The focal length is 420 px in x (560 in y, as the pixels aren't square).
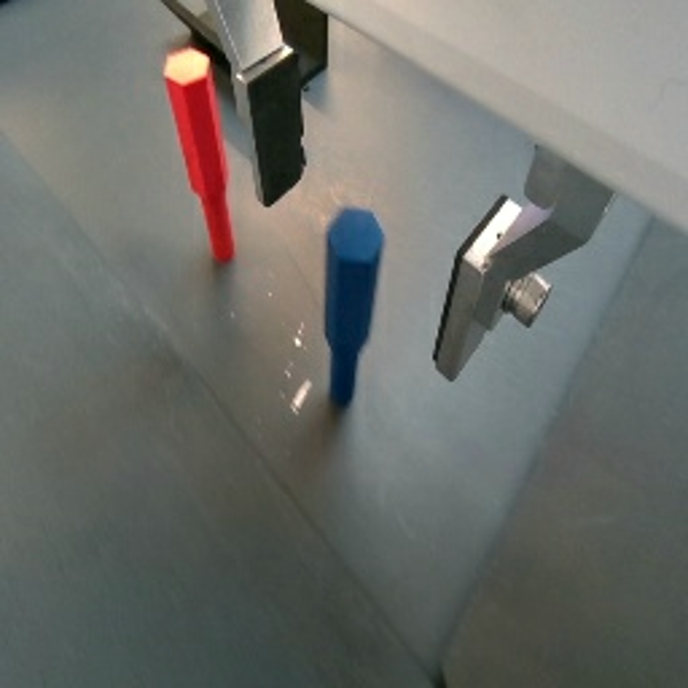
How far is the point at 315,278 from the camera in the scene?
279 mm

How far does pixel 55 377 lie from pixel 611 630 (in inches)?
10.16

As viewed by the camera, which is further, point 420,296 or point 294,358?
point 420,296

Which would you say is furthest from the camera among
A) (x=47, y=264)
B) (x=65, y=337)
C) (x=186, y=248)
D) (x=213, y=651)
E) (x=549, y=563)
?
(x=186, y=248)

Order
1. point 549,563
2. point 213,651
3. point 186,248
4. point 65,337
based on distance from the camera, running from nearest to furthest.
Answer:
point 213,651 → point 549,563 → point 65,337 → point 186,248

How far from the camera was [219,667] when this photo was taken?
0.528 ft

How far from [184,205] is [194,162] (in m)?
0.08

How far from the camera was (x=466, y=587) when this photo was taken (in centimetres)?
20.6

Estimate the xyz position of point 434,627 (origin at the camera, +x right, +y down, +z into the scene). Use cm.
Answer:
(4.6, 10.1, 19.8)

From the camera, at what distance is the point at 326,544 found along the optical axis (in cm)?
21.2

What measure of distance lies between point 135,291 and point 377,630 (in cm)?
20.9

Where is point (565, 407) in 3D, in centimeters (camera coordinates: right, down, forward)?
(13.1, 2.7, 23.7)

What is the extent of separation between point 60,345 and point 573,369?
0.967 ft

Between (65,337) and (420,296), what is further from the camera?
(420,296)

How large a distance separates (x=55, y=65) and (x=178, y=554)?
1.171ft

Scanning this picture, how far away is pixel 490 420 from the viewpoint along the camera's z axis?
24.3 centimetres

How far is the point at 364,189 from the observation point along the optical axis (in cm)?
31.5

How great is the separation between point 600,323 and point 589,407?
0.07 metres

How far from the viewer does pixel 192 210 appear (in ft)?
0.98

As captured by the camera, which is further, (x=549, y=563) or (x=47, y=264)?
(x=47, y=264)

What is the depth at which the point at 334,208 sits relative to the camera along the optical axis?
0.31 meters

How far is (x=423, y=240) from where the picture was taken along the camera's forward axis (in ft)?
0.97

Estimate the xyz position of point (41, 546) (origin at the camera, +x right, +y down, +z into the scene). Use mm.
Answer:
(-125, 65, 177)
